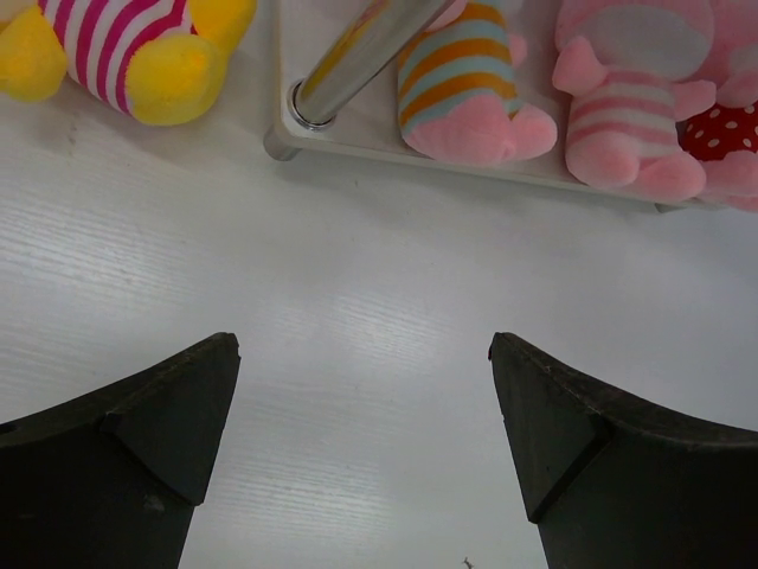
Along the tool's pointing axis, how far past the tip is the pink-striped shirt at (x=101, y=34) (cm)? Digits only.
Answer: 15.2
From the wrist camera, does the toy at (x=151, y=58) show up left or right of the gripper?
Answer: left
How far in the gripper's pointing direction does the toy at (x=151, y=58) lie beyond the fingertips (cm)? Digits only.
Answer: 14.2
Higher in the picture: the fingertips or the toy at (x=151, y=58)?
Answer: the toy at (x=151, y=58)
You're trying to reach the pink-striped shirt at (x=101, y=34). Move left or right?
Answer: left
